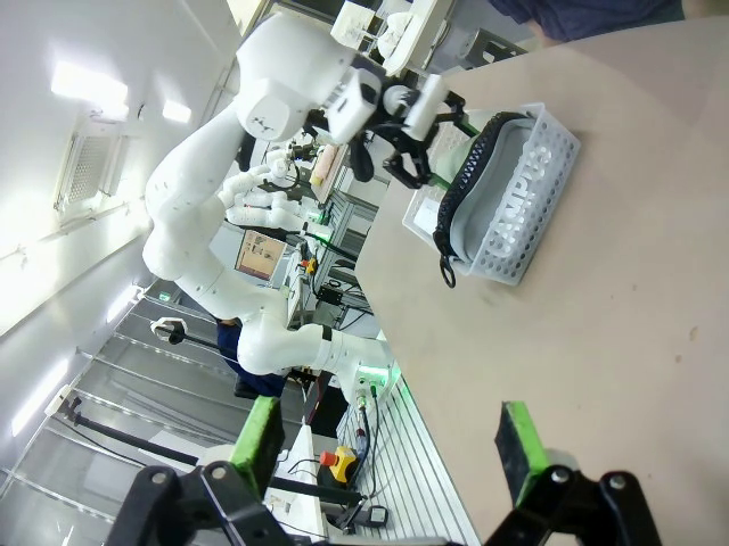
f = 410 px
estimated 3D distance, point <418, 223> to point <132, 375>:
3.634 m
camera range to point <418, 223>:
0.659 m
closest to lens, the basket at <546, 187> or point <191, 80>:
the basket at <546, 187>
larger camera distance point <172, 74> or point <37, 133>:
point <172, 74>
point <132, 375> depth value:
3.341 m
